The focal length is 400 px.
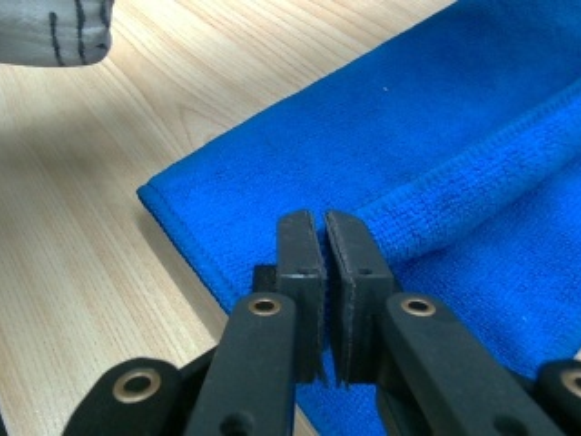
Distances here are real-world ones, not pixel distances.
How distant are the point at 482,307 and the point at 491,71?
0.141 meters

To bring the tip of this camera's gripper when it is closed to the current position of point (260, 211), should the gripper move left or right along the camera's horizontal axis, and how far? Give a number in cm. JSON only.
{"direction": "left", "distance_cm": 1.9}

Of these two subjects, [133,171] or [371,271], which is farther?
[133,171]

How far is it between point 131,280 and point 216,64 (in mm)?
141

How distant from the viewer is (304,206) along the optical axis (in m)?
0.167

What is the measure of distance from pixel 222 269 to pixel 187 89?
0.128 m

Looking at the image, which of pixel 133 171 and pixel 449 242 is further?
pixel 133 171

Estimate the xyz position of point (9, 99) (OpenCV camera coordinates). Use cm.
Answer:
(-16.8, -7.1, 23.0)

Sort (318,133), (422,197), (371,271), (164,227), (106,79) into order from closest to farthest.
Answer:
(371,271), (422,197), (164,227), (318,133), (106,79)

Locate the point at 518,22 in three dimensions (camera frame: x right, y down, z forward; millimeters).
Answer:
(130, -111, 226)

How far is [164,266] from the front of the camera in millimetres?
163

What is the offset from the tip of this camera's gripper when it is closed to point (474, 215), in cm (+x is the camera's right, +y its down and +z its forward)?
(5.8, -0.7, 2.7)

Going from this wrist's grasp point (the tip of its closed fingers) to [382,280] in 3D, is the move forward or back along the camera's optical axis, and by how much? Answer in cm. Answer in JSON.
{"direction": "back", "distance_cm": 3.7}

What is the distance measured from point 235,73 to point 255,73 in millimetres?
12

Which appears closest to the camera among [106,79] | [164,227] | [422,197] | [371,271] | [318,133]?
[371,271]

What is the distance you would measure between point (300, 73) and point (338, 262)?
6.66 inches

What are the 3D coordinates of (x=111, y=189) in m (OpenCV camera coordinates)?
(-0.086, -0.014, 0.188)

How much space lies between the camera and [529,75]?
207 mm

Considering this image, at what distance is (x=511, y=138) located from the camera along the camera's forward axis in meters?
0.155

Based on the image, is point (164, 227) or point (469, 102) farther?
point (469, 102)

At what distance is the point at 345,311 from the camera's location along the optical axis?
3.04 inches

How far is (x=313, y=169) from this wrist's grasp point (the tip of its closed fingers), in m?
0.071

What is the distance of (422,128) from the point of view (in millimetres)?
191

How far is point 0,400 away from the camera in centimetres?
13.8

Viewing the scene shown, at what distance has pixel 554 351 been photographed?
11.6cm

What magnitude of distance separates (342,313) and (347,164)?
0.365 ft

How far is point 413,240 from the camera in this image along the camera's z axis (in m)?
0.127
